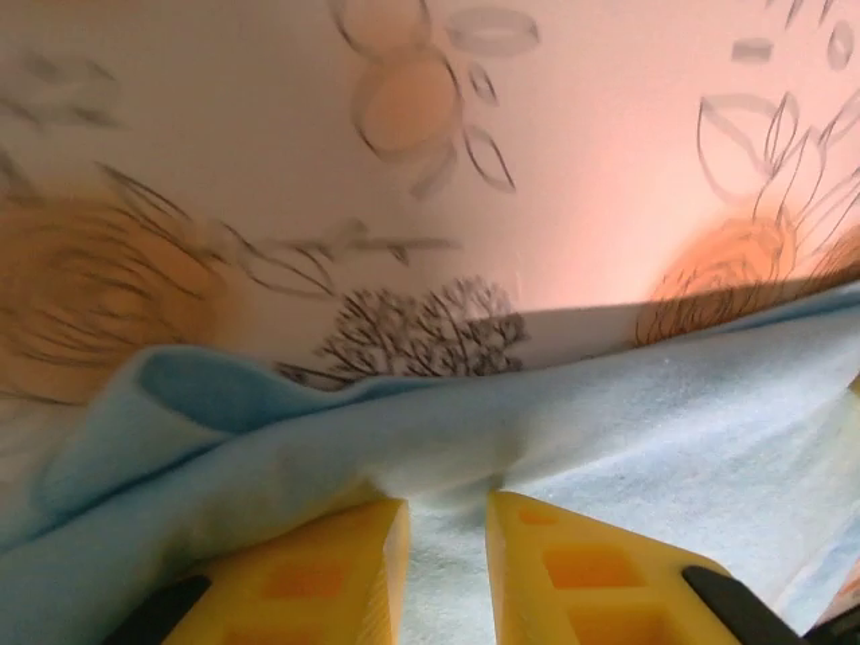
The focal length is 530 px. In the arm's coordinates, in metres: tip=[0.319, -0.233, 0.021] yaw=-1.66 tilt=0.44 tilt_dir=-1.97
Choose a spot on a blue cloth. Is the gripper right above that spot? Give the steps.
Blue cloth: at (645, 403)
Going straight down, the gripper lands at: (444, 514)
Error right in the image ~ 0.038 m
Error up in the image ~ 0.015 m
Image right, in the arm's axes = (cos(yaw), sin(yaw)) = (cos(-1.66), sin(-1.66)) = (-0.089, -0.996)
Image up, in the arm's axes = (-sin(yaw), cos(yaw)) = (0.996, -0.089)
Move = error right * image right + error up * image up = 0.038 * (-0.089, -0.996) + 0.015 * (0.996, -0.089) = (0.012, -0.039) m
Goal = tip + move = (0.319, -0.233) + (0.012, -0.039) = (0.331, -0.272) m
Distance to move = sqrt(0.012**2 + (-0.039)**2) = 0.041 m
Lined up (within 0.02 m)? 0.041 >= 0.02, so no
